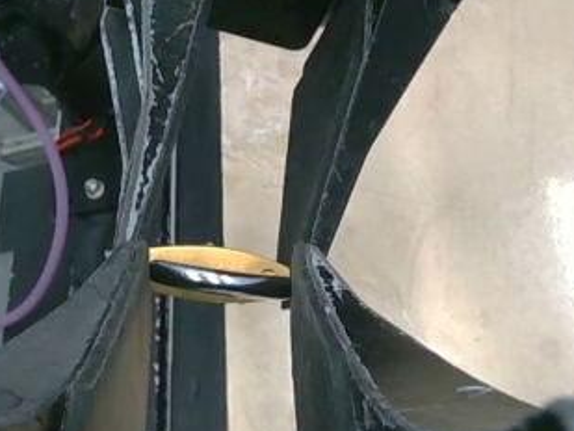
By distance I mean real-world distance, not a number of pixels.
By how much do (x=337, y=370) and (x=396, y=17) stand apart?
3.77 inches

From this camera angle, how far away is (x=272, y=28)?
0.683 ft

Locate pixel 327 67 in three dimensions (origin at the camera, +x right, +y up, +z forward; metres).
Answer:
(0.010, 0.036, 0.180)

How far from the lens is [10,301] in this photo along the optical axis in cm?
47.2

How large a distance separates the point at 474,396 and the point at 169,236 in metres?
0.405

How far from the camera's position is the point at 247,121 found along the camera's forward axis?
1.607 ft

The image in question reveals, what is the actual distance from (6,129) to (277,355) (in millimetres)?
279

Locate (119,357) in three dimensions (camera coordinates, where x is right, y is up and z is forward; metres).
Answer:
(-0.020, -0.017, 0.086)

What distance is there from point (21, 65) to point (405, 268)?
25.8 cm

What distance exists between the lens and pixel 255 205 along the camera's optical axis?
460 mm

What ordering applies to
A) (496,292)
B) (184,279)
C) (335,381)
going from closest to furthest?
1. (335,381)
2. (184,279)
3. (496,292)

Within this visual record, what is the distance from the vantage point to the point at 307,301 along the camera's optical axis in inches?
4.41

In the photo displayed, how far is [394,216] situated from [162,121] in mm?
289

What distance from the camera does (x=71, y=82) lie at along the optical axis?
1.531 ft

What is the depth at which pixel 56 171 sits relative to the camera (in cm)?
48.8

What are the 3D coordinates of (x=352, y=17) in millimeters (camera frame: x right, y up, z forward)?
(15, 46, 171)

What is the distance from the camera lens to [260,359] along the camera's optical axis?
417 millimetres

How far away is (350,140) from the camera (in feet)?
0.540

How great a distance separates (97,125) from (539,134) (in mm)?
289

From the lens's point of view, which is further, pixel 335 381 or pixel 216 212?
pixel 216 212

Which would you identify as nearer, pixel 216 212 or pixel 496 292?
pixel 496 292

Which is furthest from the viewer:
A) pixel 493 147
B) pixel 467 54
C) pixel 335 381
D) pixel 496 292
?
pixel 467 54

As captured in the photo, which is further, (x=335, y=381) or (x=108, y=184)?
(x=108, y=184)
